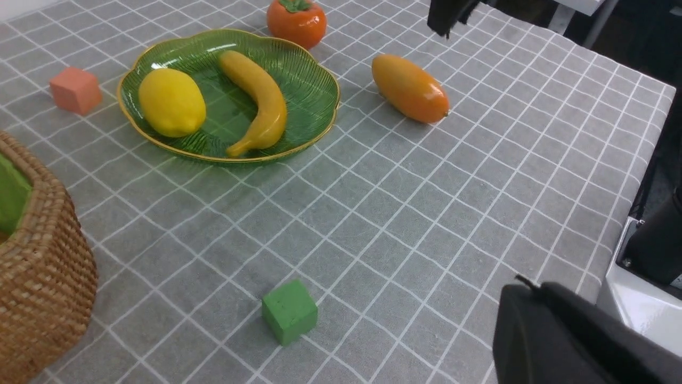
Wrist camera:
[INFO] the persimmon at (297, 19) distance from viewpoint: 0.644 m
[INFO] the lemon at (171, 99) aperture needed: 0.063 m
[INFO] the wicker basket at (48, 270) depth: 0.313 m
